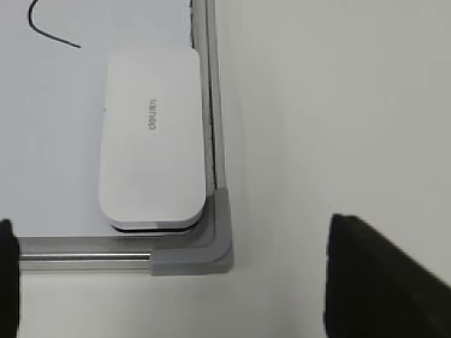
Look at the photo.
required jaw opening for the eraser (m): 0.06
the eraser range from camera (m): 0.35
camera-to-table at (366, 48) distance (m): 0.43
